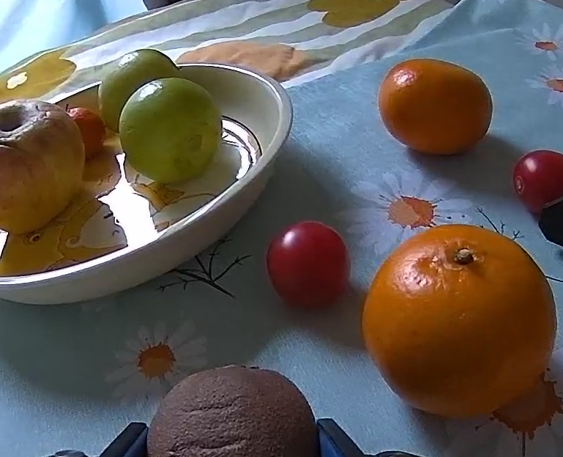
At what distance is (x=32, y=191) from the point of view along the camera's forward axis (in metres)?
0.240

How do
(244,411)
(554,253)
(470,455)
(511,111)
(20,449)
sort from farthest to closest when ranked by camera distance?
(511,111)
(554,253)
(20,449)
(470,455)
(244,411)

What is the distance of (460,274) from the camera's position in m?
0.144

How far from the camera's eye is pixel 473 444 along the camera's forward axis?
0.152m

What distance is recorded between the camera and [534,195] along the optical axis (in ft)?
0.721

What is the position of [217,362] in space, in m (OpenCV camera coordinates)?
(-0.023, 0.049, 0.193)

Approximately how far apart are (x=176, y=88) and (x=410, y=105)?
0.112 m

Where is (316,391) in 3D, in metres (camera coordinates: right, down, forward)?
(0.012, 0.054, 0.177)

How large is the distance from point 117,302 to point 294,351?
83 millimetres

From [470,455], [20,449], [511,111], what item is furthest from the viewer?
[511,111]

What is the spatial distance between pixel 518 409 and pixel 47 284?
0.174 metres

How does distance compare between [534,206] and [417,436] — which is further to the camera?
[534,206]

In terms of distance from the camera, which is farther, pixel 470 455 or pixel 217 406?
pixel 470 455

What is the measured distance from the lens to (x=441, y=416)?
0.162 metres

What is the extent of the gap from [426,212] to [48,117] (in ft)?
0.610

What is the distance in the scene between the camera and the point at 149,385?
0.189 metres

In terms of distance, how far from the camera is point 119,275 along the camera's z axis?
0.661 feet

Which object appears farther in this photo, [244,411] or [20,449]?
[20,449]

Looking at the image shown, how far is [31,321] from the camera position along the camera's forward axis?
0.226 metres

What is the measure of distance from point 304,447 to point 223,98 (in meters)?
0.241

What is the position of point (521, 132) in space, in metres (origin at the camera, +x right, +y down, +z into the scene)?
(0.133, -0.056, 0.281)

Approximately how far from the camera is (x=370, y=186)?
10.25 inches

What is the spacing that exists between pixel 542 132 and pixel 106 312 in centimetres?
24.7
